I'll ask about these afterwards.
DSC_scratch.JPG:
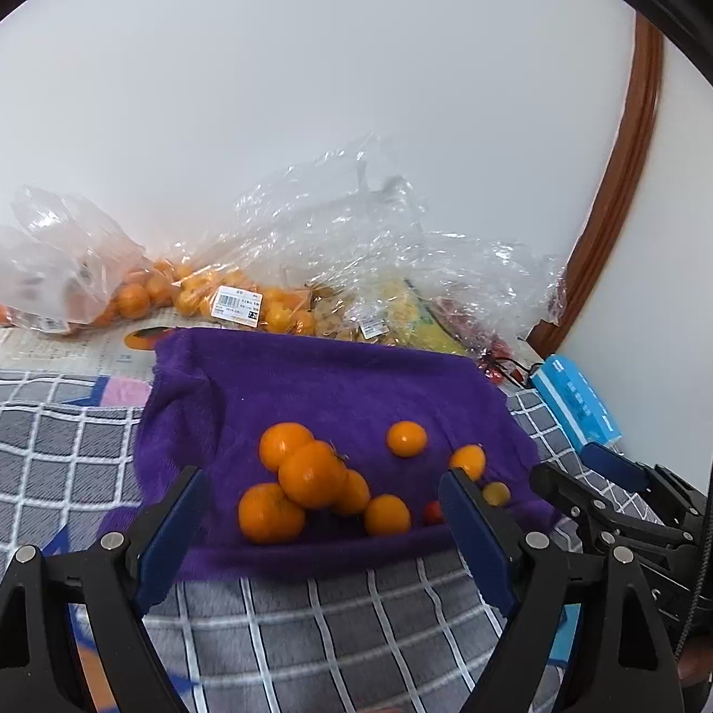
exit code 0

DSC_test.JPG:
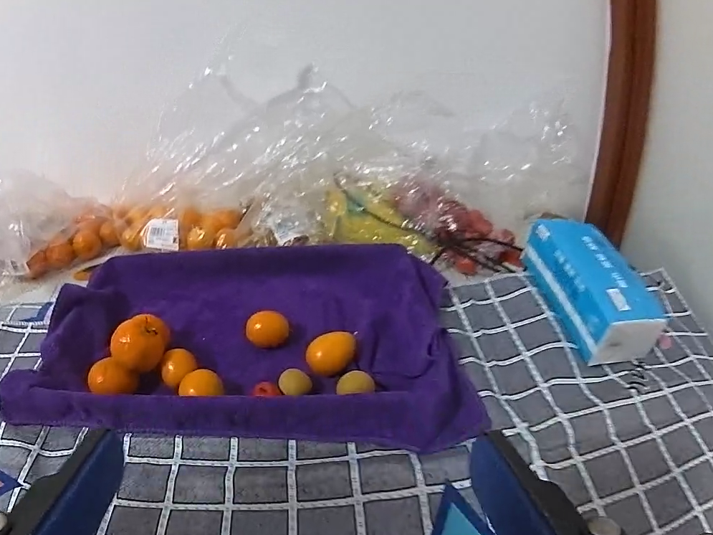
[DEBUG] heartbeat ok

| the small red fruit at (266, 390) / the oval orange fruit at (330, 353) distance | 5.9 cm |
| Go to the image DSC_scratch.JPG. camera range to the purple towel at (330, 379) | 34.2 cm |
